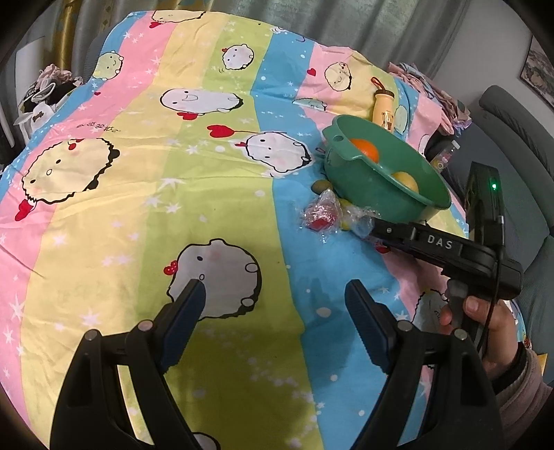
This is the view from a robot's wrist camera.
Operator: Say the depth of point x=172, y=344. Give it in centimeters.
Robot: 6.6 centimeters
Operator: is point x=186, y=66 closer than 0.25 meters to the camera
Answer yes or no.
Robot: no
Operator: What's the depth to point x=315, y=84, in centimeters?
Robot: 46.3 centimeters
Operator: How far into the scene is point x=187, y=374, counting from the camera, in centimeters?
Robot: 10.0 centimeters
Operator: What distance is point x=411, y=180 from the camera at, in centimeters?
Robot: 26.8 centimeters
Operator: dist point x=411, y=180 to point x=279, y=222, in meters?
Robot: 0.218 meters
